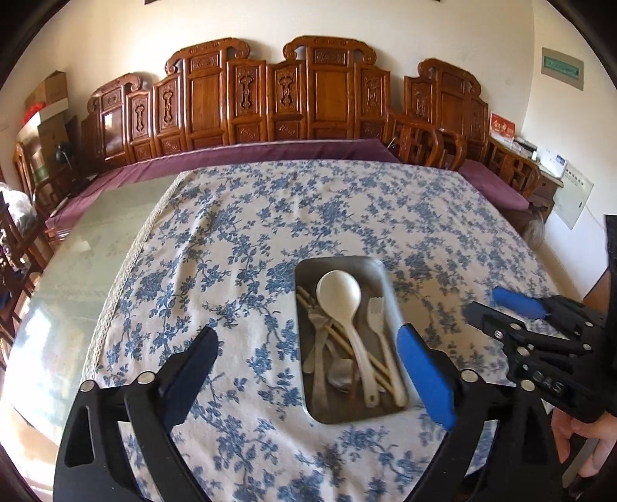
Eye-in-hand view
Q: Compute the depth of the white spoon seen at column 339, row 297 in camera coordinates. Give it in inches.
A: ~11.6 in.
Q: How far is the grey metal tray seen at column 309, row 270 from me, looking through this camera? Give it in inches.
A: ~12.9 in.
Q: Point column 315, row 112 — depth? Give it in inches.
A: ~44.1 in.
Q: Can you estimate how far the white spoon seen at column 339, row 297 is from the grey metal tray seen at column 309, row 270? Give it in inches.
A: ~2.4 in.
